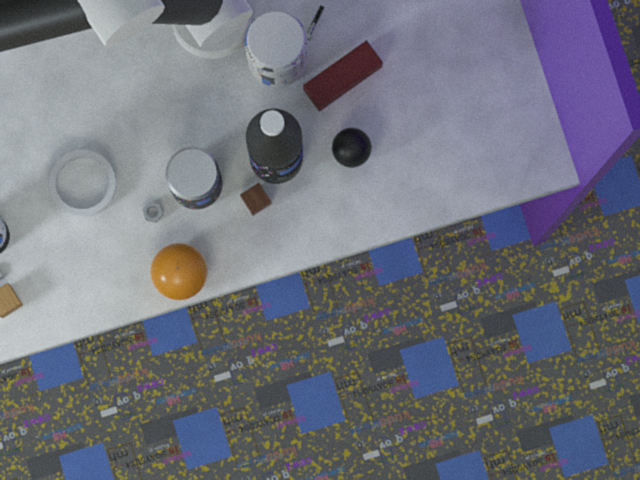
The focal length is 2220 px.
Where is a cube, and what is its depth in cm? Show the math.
Position in the image: (255, 199)
Opposite edges: (249, 189), (262, 209)
Size in the image = sqrt((262 - 249)^2 + (209 - 189)^2) = 24 px
True size: about 3.4 cm
Distance = focal length * true size / size in the image = 2220 * 3.4 / 24 = 314.5 cm
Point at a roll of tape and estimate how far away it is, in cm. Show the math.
Position in the image: (71, 158)
Opposite edges: (59, 159), (107, 207)
Size in the image = sqrt((107 - 59)^2 + (207 - 159)^2) = 68 px
True size: about 9.6 cm
Distance = focal length * true size / size in the image = 2220 * 9.6 / 68 = 313.4 cm
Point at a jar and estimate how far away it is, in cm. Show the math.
Position in the image: (276, 48)
Opposite edges: (246, 49), (307, 49)
Size in the image = 307 - 246 = 61 px
True size: about 8.4 cm
Distance = focal length * true size / size in the image = 2220 * 8.4 / 61 = 305.7 cm
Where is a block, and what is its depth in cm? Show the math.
Position in the image: (342, 75)
Opposite edges: (310, 98), (375, 52)
Size in the image = sqrt((375 - 310)^2 + (98 - 52)^2) = 80 px
True size: about 11.3 cm
Distance = focal length * true size / size in the image = 2220 * 11.3 / 80 = 313.6 cm
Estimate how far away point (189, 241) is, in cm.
314.2
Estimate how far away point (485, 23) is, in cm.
317.9
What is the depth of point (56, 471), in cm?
381.7
